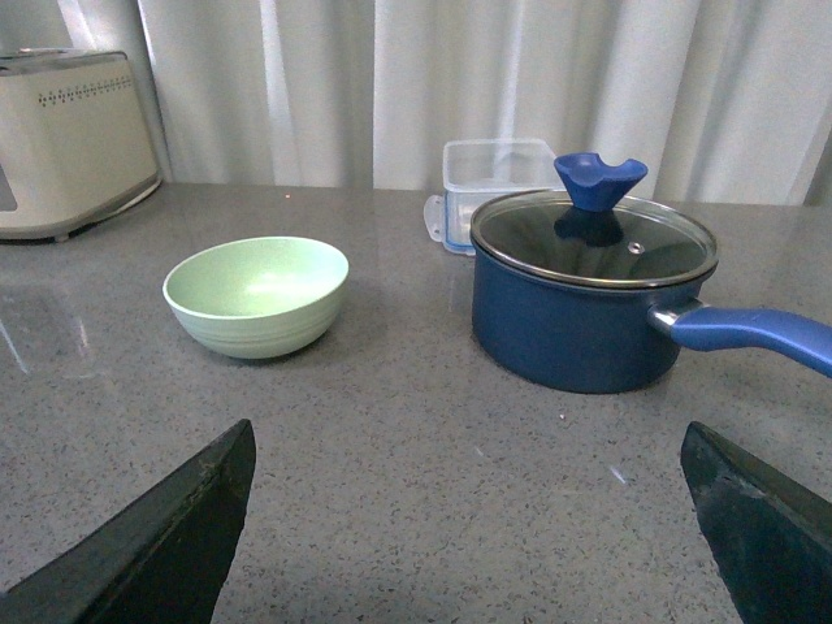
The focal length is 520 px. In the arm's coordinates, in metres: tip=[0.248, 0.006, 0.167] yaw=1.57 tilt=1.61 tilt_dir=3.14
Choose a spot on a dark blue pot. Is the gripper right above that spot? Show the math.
Dark blue pot: at (592, 306)
Going straight down, the gripper lands: below the picture
Gap right in the picture ≈ 0.095 m
Gap up in the picture ≈ 0.199 m
Picture right, in the arm's axes = (cos(yaw), sin(yaw)) = (cos(1.57), sin(1.57)) = (0.001, 1.000)
Picture up, in the arm's axes = (-sin(yaw), cos(yaw)) = (-1.000, 0.001)
Move = gap right × picture right + gap up × picture up = 0.095 × (0.001, 1.000) + 0.199 × (-1.000, 0.001) = (-0.199, 0.095) m
Goal = tip + move = (0.248, 0.006) + (-0.199, 0.095) = (0.049, 0.101) m
Distance to move = √((-0.199)² + 0.095²) = 0.221 m
Lined up (within 0.02 m)? 0.221 ≥ 0.02, so no
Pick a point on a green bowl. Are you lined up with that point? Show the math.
Green bowl: at (256, 294)
Going straight down, the gripper lands: below the picture
Gap right in the picture ≈ -0.148 m
Gap up in the picture ≈ 0.322 m
Picture right, in the arm's axes = (cos(yaw), sin(yaw)) = (cos(1.57), sin(1.57)) = (0.001, 1.000)
Picture up, in the arm's axes = (-sin(yaw), cos(yaw)) = (-1.000, 0.001)
Move = gap right × picture right + gap up × picture up = -0.148 × (0.001, 1.000) + 0.322 × (-1.000, 0.001) = (-0.322, -0.148) m
Goal = tip + move = (0.248, 0.006) + (-0.322, -0.148) = (-0.074, -0.142) m
Distance to move = √((-0.322)² + (-0.148)²) = 0.354 m
Lined up (within 0.02 m)? 0.354 ≥ 0.02, so no
